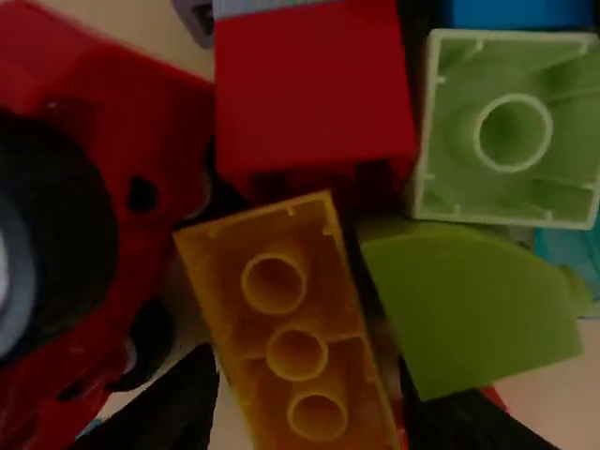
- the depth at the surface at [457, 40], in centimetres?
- 6.0cm from the camera.
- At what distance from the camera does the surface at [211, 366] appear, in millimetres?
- I'd say 88mm.
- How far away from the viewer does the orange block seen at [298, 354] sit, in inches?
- Close to 3.1in.
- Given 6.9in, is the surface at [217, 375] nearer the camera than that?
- yes
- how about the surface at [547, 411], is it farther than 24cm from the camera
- no
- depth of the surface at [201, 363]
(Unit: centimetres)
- About 8.2cm.
